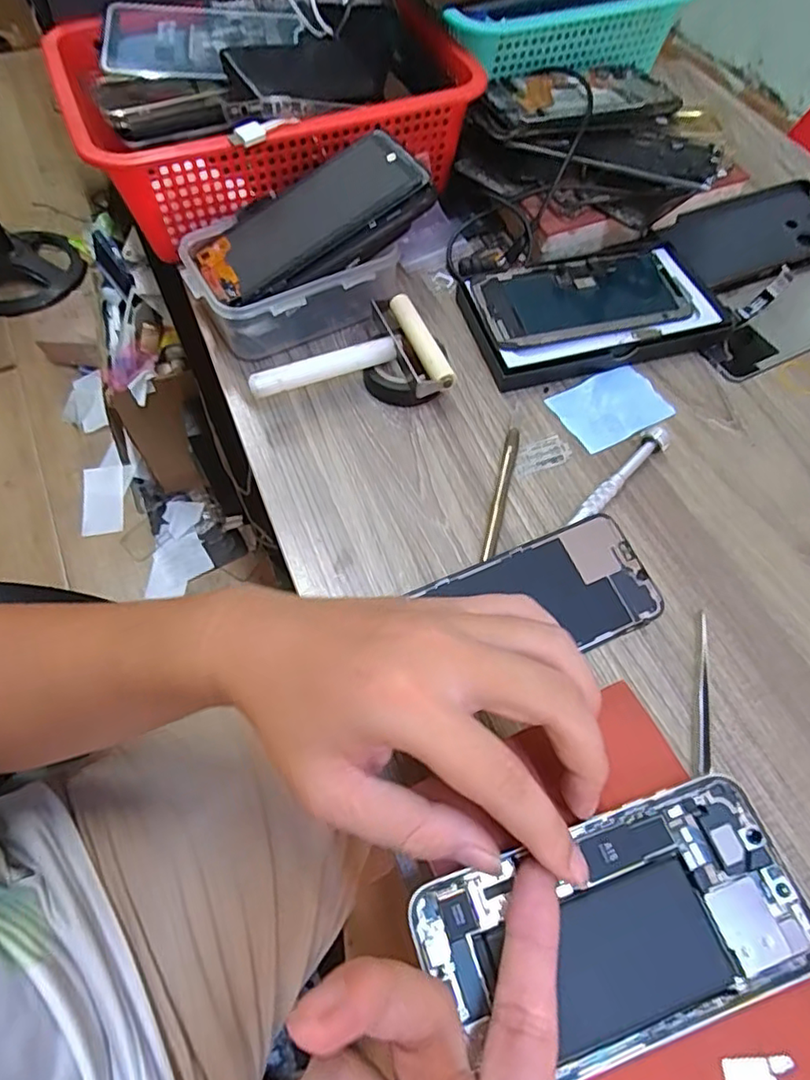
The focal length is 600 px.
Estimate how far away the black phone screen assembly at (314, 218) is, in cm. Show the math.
Edges: (214, 297), (419, 163)
Actual span: about 16.4 cm
Apparent span = sqrt((419 - 214)^2 + (297 - 163)^2) = 245 px
Distance = focal length * actual span / apparent span = 600 * 16.4 / 245 = 40.2 cm
